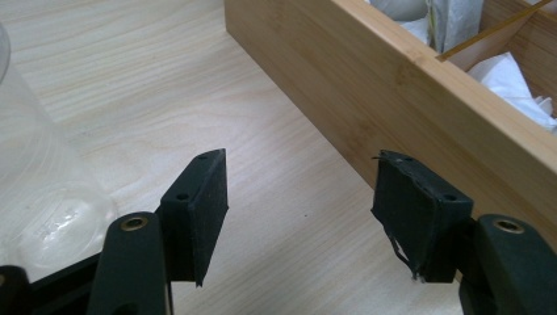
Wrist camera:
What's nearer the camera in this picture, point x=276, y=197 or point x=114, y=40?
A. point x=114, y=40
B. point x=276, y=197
B

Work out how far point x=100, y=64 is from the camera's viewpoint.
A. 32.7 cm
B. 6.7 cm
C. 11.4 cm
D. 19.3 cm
D

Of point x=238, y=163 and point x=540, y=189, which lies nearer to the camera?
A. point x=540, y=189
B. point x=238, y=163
A

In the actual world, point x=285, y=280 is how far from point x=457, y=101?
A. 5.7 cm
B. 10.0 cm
B

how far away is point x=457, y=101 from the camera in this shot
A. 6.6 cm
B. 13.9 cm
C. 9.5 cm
C

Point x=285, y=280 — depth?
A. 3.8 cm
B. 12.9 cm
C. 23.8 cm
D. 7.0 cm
B

